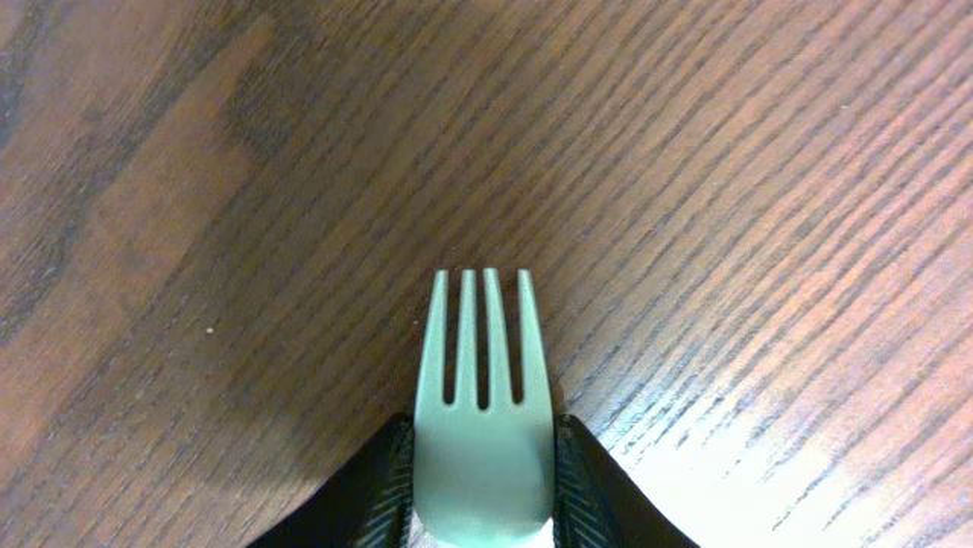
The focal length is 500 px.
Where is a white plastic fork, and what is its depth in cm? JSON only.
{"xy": [484, 448], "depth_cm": 8.9}
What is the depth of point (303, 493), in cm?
9.7
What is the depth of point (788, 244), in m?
0.091
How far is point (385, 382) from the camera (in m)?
0.094
